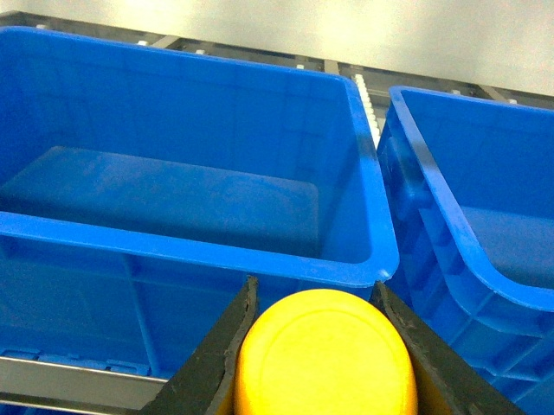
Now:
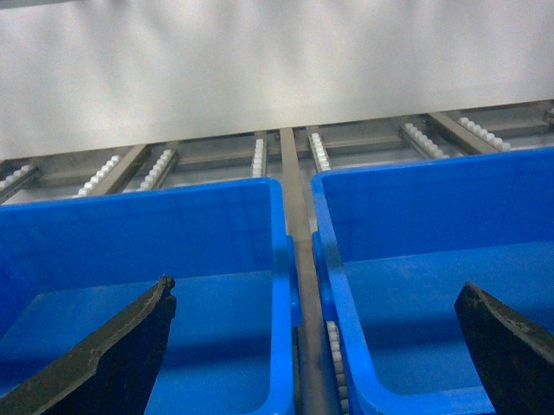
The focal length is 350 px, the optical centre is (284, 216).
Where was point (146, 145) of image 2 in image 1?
[179, 38]
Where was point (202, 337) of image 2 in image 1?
[231, 227]
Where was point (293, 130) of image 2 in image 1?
[338, 64]
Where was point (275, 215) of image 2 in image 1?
[355, 109]
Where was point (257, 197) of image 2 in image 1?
[324, 95]
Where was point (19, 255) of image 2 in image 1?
[44, 94]
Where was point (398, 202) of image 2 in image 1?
[465, 142]
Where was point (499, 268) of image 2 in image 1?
[538, 237]
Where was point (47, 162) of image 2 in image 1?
[65, 27]
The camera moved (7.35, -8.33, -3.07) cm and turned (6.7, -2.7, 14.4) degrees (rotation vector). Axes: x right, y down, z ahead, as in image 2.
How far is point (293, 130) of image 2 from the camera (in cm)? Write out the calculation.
Same point in image 1: (338, 64)
Lens distortion: small
Without the rotation = (338, 64) rotated by (-6.7, 2.7, -14.4) degrees = (319, 99)
Parallax in y = 99 - 130 = -31 px
Pixels from centre = 99 - 216 = -117 px
Depth = (focal length * move down - pixels from centre * move ahead) / parallax = (350 * (-8.33) - (-117) * (-3.07)) / (-31) = (-2915.5 - 359.19) / (-31) = -3274.69 / (-31) = 105.6 cm
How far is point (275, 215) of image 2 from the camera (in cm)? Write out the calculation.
Same point in image 1: (355, 109)
Lens distortion: small
Without the rotation = (355, 109) rotated by (-6.7, 2.7, -14.4) degrees = (346, 135)
Parallax in y = 135 - 215 = -80 px
Pixels from centre = 135 - 216 = -81 px
Depth = (focal length * move down - pixels from centre * move ahead) / parallax = (350 * (-8.33) - (-81) * (-3.07)) / (-80) = (-2915.5 - 248.67) / (-80) = -3164.17 / (-80) = 39.6 cm
